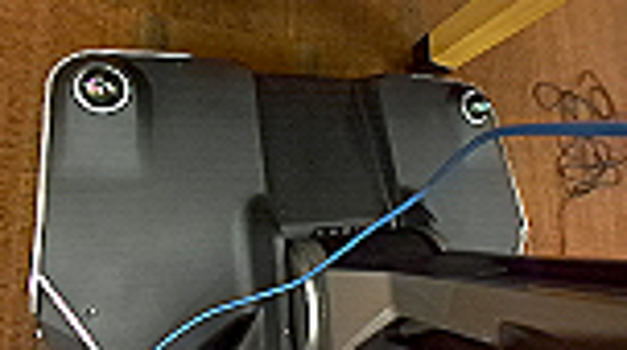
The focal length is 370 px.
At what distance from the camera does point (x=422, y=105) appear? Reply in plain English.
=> The range from the camera to point (x=422, y=105) is 22.4 inches.
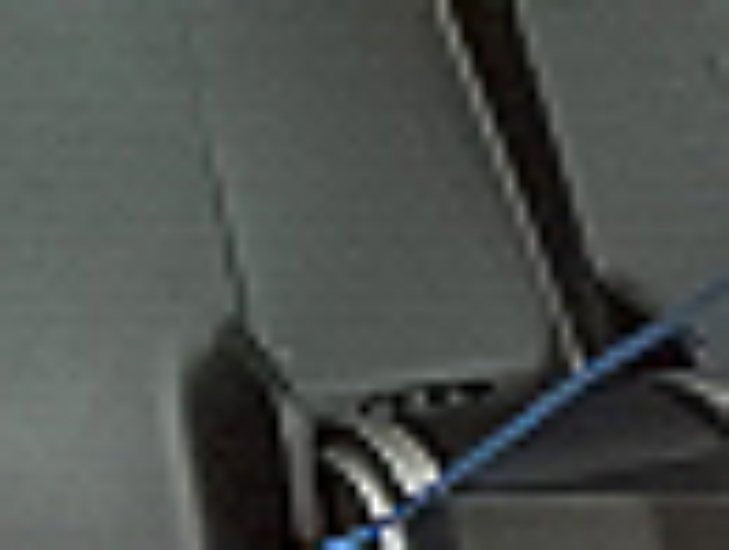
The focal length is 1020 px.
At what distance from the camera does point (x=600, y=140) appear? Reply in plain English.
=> The range from the camera to point (x=600, y=140) is 22.4 inches.
